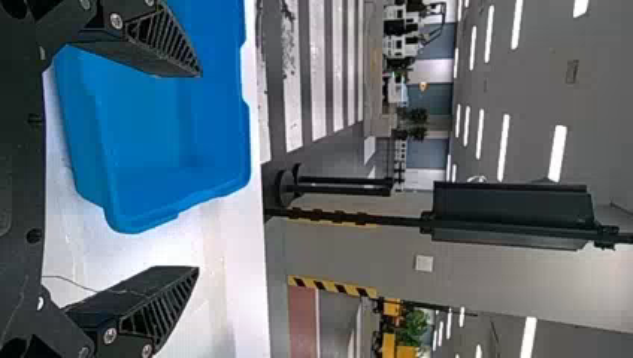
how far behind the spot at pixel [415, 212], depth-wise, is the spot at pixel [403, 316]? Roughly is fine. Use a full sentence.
Along the viewing axis, the spot at pixel [403, 316] lies beyond the spot at pixel [415, 212] by 7.3 meters.
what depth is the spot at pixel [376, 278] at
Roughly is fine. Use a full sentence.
The camera's distance to the spot at pixel [376, 278] comes out to 2.7 meters.
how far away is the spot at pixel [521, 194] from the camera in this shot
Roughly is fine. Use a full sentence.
Along the camera's viewing axis, the spot at pixel [521, 194] is 1.6 meters out.
